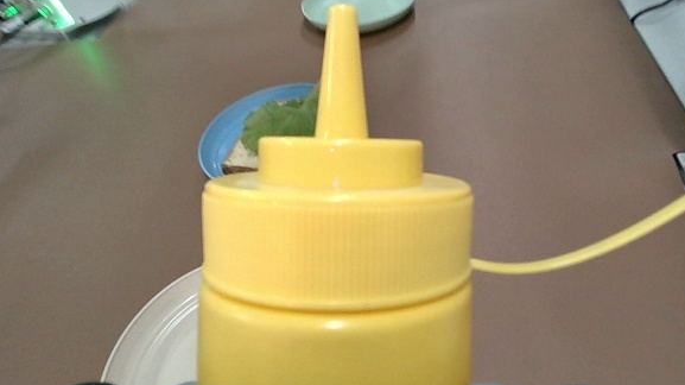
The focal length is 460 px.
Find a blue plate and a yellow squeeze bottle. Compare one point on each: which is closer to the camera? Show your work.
Blue plate: at (220, 145), depth: about 56.4 cm
Yellow squeeze bottle: at (335, 295), depth: about 8.2 cm
Comparison: 8.2 < 56.4
Closer to the camera: yellow squeeze bottle
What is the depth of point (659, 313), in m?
0.371
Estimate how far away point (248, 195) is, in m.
0.085
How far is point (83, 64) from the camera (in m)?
0.792
